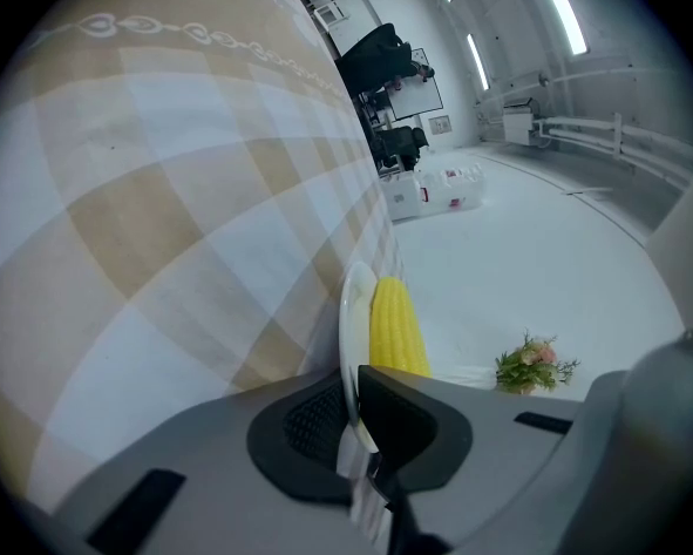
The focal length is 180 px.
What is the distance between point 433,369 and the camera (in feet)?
1.45

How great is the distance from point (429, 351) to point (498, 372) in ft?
0.68

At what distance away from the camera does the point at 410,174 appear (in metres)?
1.08

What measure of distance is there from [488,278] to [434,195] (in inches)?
29.70

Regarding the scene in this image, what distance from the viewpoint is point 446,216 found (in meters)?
1.05

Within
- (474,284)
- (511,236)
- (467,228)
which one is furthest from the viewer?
(467,228)

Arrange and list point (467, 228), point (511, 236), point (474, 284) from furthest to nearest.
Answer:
point (467, 228), point (511, 236), point (474, 284)

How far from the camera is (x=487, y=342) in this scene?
0.42m

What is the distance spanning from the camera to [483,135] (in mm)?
2623

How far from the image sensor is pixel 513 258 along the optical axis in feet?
1.95

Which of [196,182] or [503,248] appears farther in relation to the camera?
[503,248]

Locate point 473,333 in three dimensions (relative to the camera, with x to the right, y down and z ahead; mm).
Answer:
(393, 175, 465)

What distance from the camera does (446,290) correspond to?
63.2 cm

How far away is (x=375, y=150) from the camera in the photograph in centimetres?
181.1

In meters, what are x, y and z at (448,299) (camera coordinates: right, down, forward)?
(0.377, 0.082, 0.596)

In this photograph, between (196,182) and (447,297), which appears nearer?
(196,182)

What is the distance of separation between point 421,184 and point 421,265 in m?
0.69

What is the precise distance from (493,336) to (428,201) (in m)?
1.00

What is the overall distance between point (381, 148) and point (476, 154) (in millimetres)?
1879

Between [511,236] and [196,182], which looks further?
[511,236]

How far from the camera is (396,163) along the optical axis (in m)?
2.19

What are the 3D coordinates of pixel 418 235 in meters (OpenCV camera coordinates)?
(0.430, -0.256, 1.007)

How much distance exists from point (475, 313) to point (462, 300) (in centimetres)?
7.1
